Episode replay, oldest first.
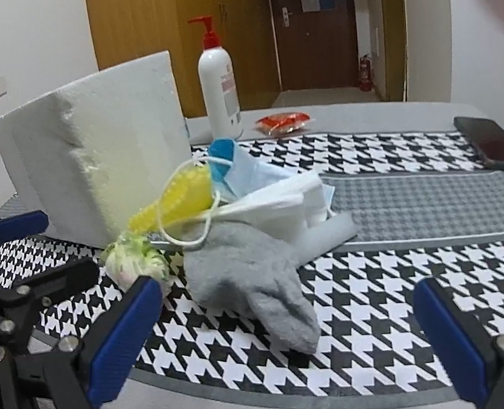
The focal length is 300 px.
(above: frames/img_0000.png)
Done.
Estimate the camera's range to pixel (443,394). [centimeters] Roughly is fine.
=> Around 11cm.
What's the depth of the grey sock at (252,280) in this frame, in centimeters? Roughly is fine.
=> Around 16cm.
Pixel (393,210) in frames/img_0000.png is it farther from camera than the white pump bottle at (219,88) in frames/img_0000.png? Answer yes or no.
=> No.
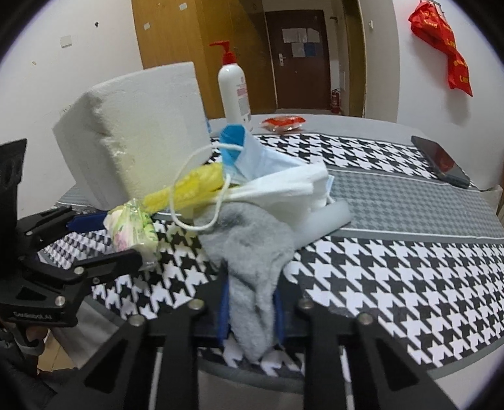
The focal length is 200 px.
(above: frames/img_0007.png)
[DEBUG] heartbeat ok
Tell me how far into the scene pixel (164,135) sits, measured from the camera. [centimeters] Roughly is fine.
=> Around 21cm.
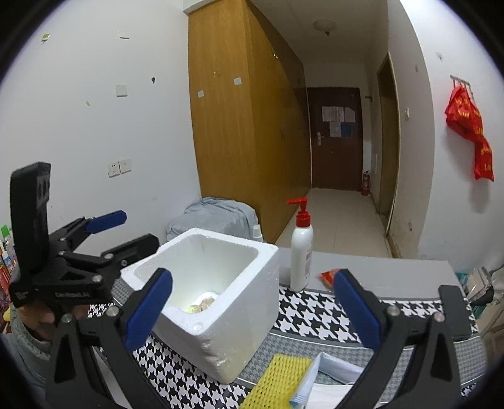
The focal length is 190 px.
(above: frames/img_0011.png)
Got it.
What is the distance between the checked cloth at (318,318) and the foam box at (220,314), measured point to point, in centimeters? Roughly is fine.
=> Around 24cm.
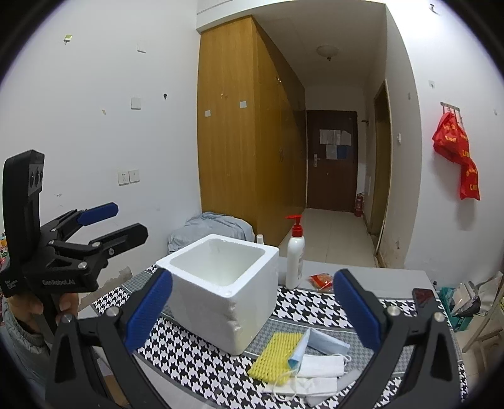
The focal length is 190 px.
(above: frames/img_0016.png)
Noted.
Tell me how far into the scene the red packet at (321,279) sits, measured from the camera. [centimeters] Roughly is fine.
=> Around 48cm.
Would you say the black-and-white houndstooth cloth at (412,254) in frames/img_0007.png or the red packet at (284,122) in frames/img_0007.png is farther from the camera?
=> The red packet.
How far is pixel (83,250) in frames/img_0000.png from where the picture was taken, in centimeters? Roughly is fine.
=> Around 29cm.
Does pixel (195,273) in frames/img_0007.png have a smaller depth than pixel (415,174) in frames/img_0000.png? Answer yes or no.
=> Yes.
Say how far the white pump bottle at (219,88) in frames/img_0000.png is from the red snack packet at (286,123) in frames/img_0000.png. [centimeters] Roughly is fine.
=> Around 11cm.
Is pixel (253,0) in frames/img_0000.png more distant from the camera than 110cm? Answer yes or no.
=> Yes.
